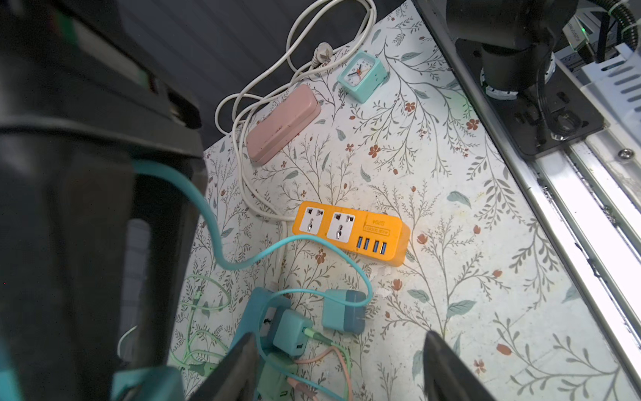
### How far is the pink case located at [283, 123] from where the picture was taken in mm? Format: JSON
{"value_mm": 475}

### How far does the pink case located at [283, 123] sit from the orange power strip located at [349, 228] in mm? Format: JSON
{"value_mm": 253}

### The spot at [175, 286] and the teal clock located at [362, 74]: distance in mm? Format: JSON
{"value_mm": 400}

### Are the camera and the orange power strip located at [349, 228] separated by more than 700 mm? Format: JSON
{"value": false}

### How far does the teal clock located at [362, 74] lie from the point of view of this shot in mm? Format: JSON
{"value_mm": 405}

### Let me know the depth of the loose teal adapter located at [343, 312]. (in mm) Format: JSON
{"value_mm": 283}

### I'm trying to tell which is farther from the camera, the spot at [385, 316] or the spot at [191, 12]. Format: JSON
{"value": "spot at [191, 12]"}

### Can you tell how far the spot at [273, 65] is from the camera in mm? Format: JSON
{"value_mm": 577}

